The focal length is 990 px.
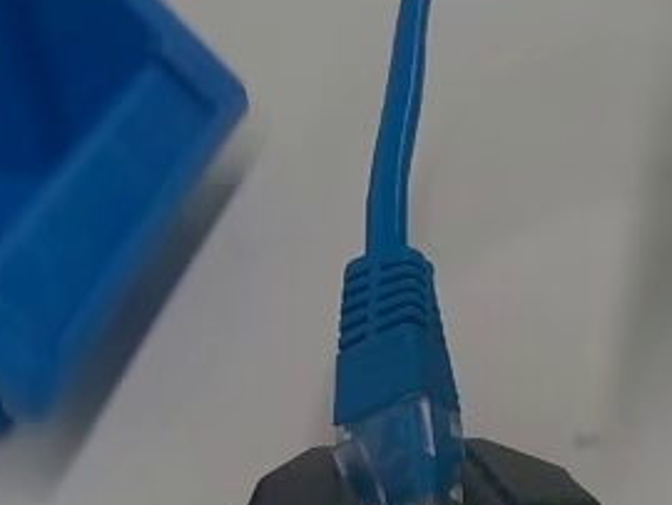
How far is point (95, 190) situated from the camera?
220 mm

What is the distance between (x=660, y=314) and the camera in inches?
9.08

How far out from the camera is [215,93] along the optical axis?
259 mm

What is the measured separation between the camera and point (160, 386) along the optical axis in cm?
23.0

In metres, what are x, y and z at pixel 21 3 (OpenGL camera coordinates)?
(-0.082, 0.064, -0.264)

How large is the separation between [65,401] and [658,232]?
153mm

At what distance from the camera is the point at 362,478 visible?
92 mm

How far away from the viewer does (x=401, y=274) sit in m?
0.109

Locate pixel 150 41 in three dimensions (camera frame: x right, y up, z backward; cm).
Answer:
(-4.7, 5.3, -25.6)

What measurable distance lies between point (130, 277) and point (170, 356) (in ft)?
0.092

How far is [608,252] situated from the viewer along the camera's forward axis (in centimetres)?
24.8

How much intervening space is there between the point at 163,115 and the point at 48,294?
65mm

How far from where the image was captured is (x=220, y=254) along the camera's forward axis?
0.266 m

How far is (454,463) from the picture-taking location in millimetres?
90

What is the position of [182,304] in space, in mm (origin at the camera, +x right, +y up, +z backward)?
(-39, -14, -253)
